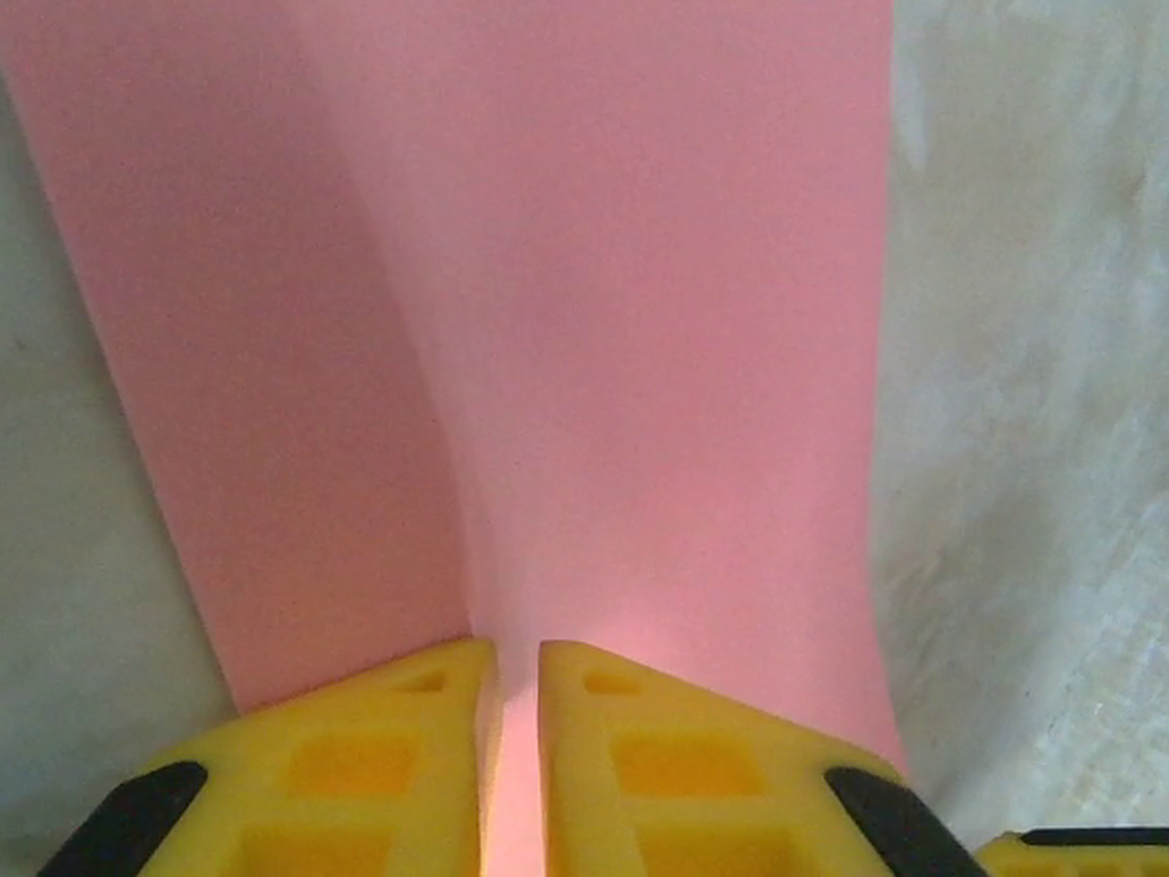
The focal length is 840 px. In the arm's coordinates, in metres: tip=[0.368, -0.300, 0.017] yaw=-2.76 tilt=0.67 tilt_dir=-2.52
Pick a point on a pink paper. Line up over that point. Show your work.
Pink paper: pixel (471, 210)
Where the gripper would land: (508, 675)
Gap right in the image ≈ -0.004 m
Gap up in the image ≈ 0.052 m
Image right, in the arm's axes = (cos(yaw), sin(yaw)) = (cos(-2.76), sin(-2.76)) = (-0.928, -0.372)
Image up, in the arm's axes = (-sin(yaw), cos(yaw)) = (0.372, -0.928)
Move = gap right × image right + gap up × image up = -0.004 × (-0.928, -0.372) + 0.052 × (0.372, -0.928) = (0.023, -0.047) m
Goal = tip + move = (0.368, -0.300) + (0.023, -0.047) = (0.391, -0.347) m
Length of the move = √(0.023² + (-0.047)²) = 0.052 m
Already lined up (within 0.02 m)? 0.052 ≥ 0.02, so no
